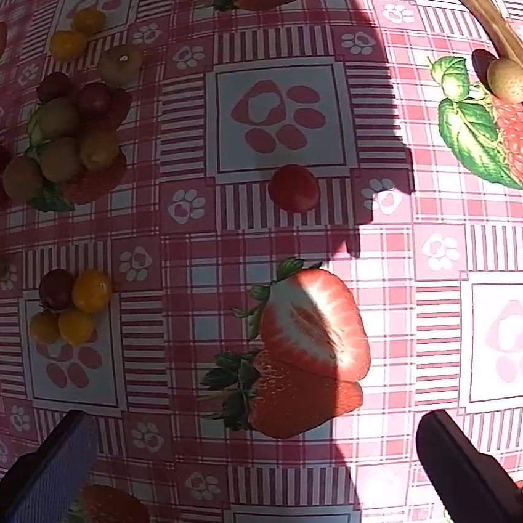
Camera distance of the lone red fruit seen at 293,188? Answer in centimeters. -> 16.7cm
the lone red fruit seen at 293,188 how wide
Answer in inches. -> 1.0in
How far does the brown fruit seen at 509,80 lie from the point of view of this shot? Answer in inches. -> 5.6in
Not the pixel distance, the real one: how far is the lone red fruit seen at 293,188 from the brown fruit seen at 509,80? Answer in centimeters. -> 13.7cm
